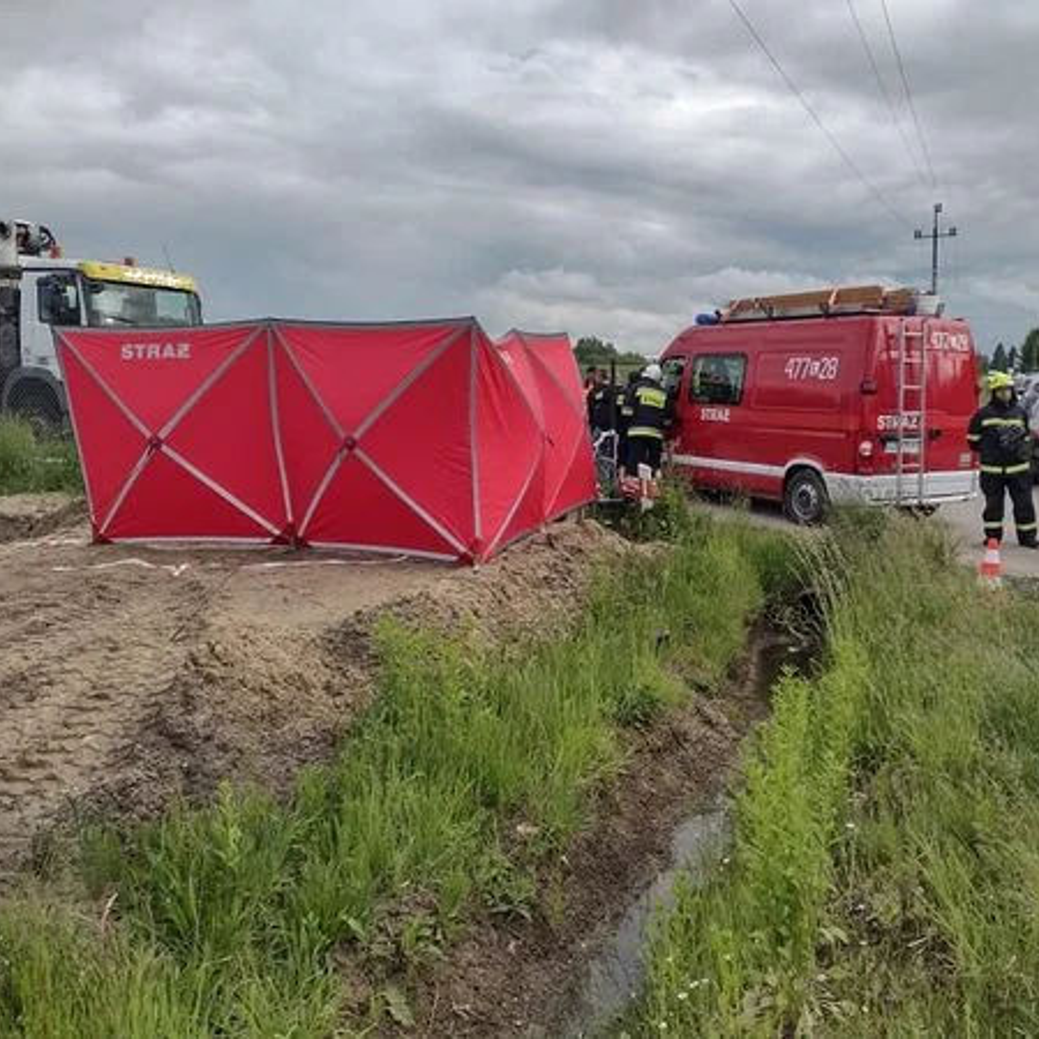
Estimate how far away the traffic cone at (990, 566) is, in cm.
815.6
